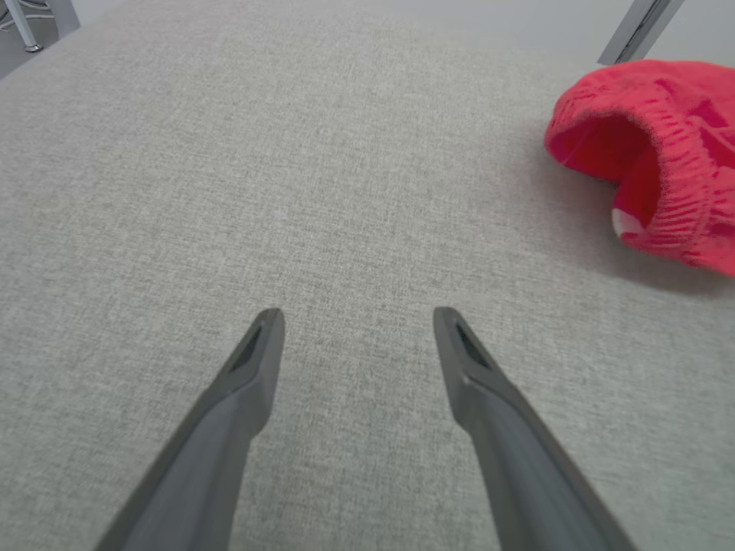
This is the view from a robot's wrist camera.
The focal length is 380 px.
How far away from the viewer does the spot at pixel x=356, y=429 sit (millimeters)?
116 millimeters
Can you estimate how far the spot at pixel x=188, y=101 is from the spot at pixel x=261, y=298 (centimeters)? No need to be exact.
13 centimeters
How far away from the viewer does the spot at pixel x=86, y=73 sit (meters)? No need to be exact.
0.21 meters
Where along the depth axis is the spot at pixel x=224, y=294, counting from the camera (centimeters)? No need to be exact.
14 centimeters
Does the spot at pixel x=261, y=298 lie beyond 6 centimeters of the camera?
yes
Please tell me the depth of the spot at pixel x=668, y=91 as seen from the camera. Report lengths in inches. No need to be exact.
5 inches
